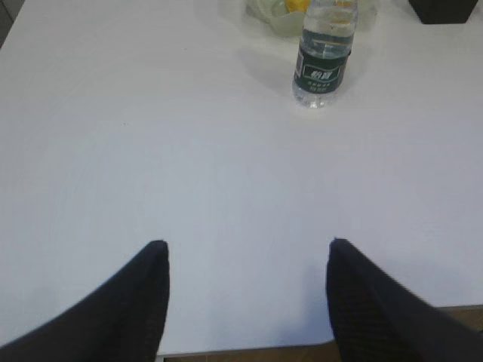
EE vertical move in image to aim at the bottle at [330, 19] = up
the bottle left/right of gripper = right
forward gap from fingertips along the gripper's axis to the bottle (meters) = 0.303
